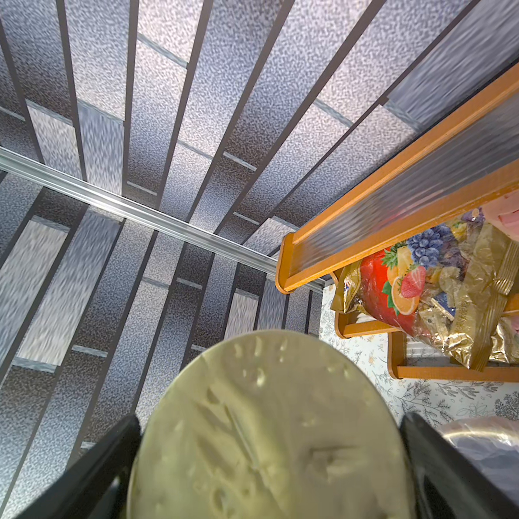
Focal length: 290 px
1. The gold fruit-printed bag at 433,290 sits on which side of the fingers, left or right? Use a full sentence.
With the gripper as reference, the gold fruit-printed bag at 433,290 sits to the right.
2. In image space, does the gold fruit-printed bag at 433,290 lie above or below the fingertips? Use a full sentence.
In the image, the gold fruit-printed bag at 433,290 is above the fingertips.
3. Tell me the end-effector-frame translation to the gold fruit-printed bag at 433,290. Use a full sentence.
In the end effector's own frame, reaching the gold fruit-printed bag at 433,290 takes a move of 198 millimetres right, 96 millimetres down and 241 millimetres forward.
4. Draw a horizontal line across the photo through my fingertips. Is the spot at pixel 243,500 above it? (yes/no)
No.
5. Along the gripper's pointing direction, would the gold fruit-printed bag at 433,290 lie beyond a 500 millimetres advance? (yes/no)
No.
